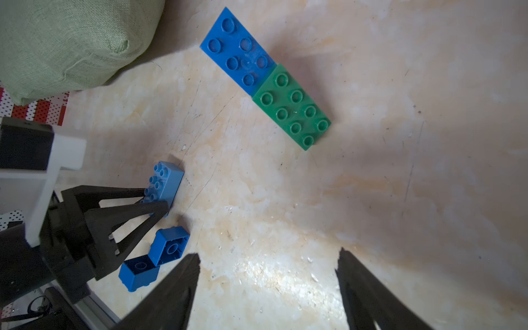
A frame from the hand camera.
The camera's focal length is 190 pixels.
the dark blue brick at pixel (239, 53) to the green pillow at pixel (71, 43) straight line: 246 mm
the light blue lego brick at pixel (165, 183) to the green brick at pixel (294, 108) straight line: 187 mm
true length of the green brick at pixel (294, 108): 66 mm
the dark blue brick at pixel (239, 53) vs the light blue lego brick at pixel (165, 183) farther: the light blue lego brick
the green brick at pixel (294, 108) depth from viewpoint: 149 mm
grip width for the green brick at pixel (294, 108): 32 mm
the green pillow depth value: 229 mm
